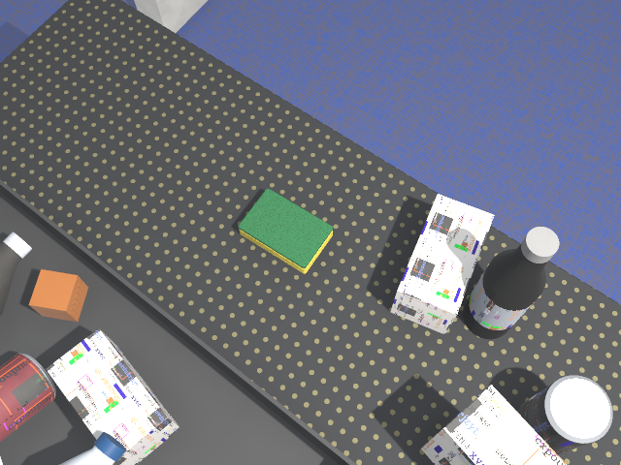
Could you tell me how far apart the box located at 441,263 and the bottle located at 509,285 really are?
Approximately 10.6 cm.
Could you tell me how far apart the cube located at 58,295 and the spot at 434,337 really are?
Approximately 44.4 cm.
Could you tell me how far apart the spot at 105,312 and the spot at 347,178 really are?
Approximately 35.0 cm.
Could you tell me how far apart the spot at 333,33 and the spot at 211,460 really are?
Approximately 167.1 cm.
Could you tell me how far apart the spot at 593,421 and the spot at 114,32 really are?
Approximately 81.2 cm.
Could you estimate how far the spot at 114,32 is from the camera?
Approximately 103.6 cm.
